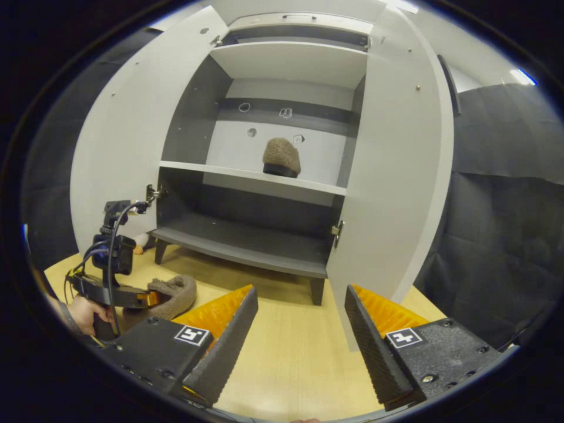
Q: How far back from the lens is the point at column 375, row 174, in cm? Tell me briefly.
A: The depth of the point at column 375, row 174 is 22.8 cm.
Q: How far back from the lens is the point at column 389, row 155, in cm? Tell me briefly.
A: The depth of the point at column 389, row 155 is 19.2 cm.
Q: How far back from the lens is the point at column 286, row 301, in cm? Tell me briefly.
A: The depth of the point at column 286, row 301 is 40.0 cm.
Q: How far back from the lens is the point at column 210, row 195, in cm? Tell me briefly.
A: The depth of the point at column 210, row 195 is 66.3 cm.
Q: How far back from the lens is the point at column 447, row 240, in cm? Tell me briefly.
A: The depth of the point at column 447, row 240 is 75.6 cm.
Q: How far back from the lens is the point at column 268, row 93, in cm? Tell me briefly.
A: The depth of the point at column 268, row 93 is 58.2 cm.
